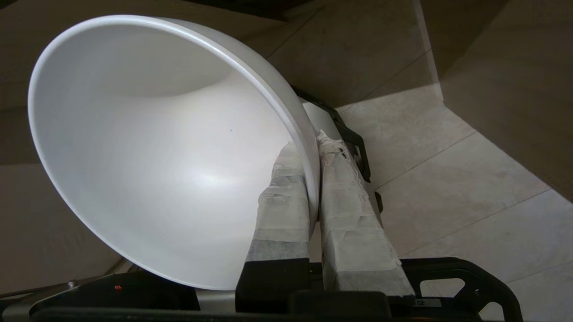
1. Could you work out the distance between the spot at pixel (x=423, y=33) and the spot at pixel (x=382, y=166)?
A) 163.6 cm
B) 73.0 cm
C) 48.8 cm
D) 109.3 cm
C
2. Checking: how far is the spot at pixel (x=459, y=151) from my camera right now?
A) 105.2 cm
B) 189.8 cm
A
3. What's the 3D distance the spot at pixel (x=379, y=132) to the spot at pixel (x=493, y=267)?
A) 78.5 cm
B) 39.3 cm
A
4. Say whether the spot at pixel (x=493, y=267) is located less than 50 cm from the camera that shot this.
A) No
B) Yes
A
